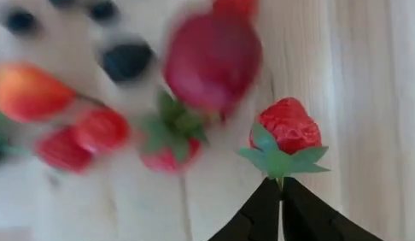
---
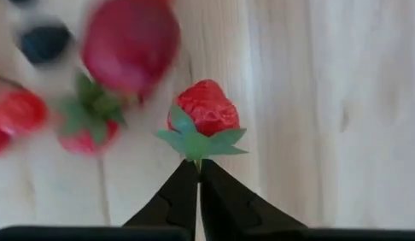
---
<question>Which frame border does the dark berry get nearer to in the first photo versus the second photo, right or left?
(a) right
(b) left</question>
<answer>a</answer>
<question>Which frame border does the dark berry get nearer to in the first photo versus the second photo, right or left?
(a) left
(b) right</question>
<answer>b</answer>
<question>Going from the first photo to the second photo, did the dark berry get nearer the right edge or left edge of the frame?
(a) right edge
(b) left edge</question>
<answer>b</answer>
